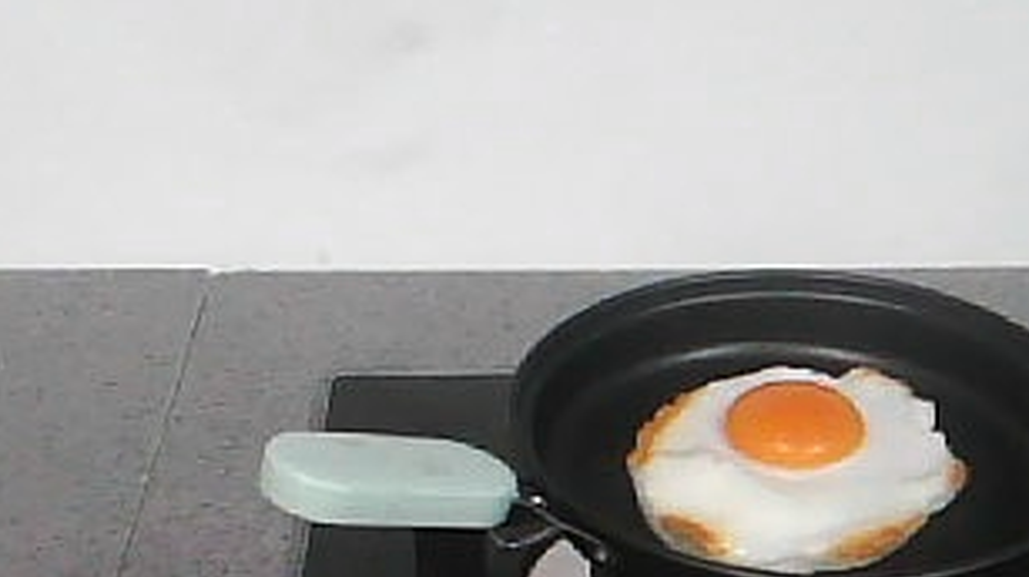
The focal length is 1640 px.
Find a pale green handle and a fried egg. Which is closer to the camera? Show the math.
Pale green handle: at (340, 478), depth ~ 37.3 cm
Fried egg: at (782, 467), depth ~ 45.3 cm
Depths: 37.3 < 45.3
Answer: pale green handle
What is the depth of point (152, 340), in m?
0.668
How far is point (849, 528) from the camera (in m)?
0.434
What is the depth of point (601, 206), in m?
0.707
